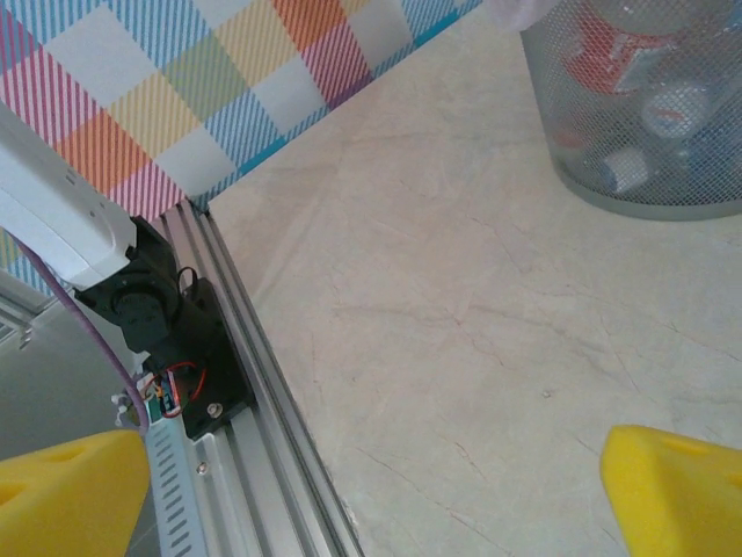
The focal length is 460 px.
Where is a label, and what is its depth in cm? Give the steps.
Pixel: (611, 60)
Endpoints: (570, 44), (652, 68)
Size in pixels = sqrt((652 - 570)**2 + (68 - 44)**2) = 85 px
Physical size ~ 4.8 cm
Depth = focal length * physical size / size in pixels = 460 * 4.8 / 85 = 26.0 cm
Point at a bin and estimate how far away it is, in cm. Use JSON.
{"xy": [638, 78], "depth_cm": 27.1}
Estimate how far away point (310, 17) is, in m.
0.639
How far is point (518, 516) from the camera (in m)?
0.274
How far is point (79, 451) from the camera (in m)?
0.080
